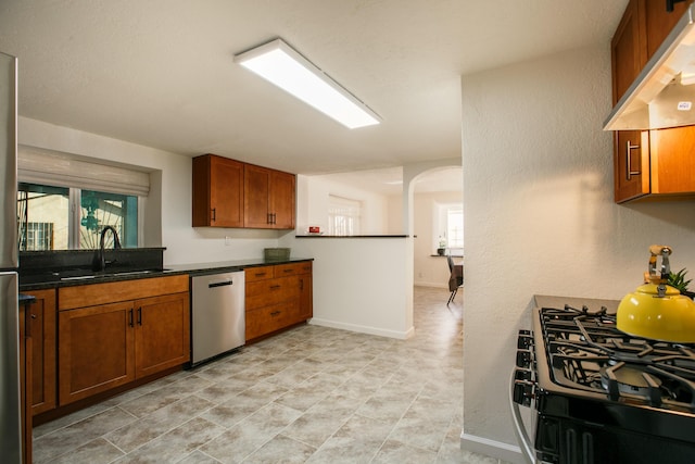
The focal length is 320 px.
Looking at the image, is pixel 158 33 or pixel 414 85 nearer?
pixel 158 33

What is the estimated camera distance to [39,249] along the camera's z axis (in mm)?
2707

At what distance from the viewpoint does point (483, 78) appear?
6.10 ft

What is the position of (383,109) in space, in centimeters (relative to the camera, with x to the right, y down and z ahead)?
(27, -91, 241)

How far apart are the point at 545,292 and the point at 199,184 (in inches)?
136

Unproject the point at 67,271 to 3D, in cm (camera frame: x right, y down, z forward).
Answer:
(-238, 33, 275)

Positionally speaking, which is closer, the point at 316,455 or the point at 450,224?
the point at 316,455

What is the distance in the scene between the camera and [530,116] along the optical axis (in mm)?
1749

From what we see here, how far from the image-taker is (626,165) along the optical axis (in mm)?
1397

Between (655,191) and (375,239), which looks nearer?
(655,191)

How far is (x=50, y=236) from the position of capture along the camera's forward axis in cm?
281

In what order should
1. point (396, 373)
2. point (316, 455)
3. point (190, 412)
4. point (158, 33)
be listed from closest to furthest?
point (158, 33)
point (316, 455)
point (190, 412)
point (396, 373)

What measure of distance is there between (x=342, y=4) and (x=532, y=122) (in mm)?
1149

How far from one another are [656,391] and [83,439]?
2706 millimetres

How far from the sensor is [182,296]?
9.57 feet

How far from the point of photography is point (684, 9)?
2.95ft

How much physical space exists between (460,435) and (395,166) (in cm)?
317

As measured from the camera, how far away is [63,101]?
2.21 meters

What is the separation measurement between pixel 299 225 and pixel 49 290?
9.99ft

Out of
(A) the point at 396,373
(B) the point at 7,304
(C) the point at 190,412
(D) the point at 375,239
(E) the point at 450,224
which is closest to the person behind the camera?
(B) the point at 7,304

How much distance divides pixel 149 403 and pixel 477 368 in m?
2.29

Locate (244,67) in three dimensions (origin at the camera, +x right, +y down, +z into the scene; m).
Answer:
(-0.57, -0.91, 1.79)

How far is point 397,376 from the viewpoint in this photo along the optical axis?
2814mm
